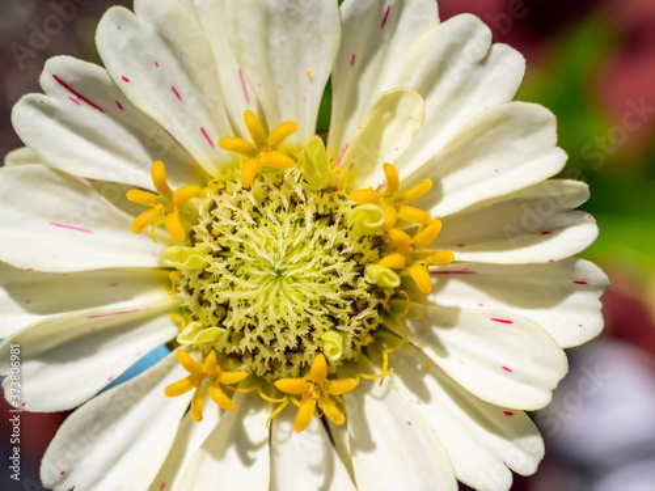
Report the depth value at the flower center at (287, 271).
That's 4.1 in.
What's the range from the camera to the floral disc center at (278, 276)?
4.1 in or so.
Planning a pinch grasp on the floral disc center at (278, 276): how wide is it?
It's about 0.9 in across.
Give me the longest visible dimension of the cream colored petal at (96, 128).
Probably 0.8 in.
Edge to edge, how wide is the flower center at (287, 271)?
Close to 1.3 in.
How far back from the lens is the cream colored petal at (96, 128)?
Its depth is about 4.1 in.
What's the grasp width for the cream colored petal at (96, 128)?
Best guess: 0.4 in.
